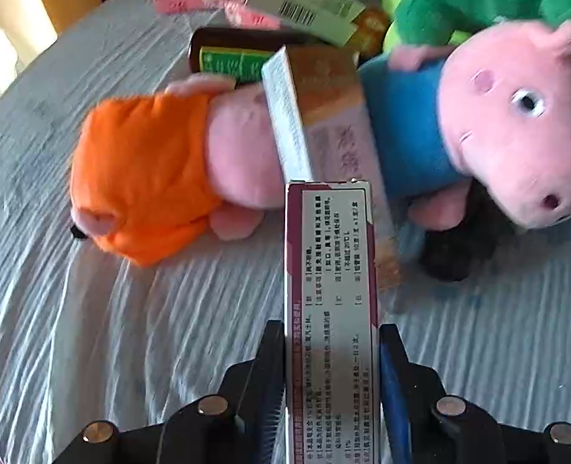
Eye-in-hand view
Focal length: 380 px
1. Is the striped cloth at [81, 314] less than 50 centimeters out from the lens? Answer yes or no.
Yes.
2. Is the narrow printed box at [333, 339] less than 4.4 centimeters out from the lens? Answer yes or no.
No.
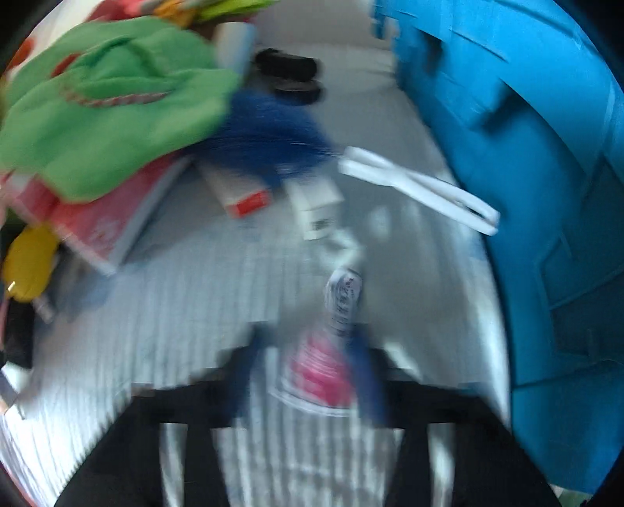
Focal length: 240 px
3. Is the striped cloth at [164, 312] less than 6.5 centimeters out from the lens? Answer yes or no.
No.
4. Is the white-handled blue brush at [421, 187] less than 4.7 centimeters out from the lens? Answer yes or no.
No.
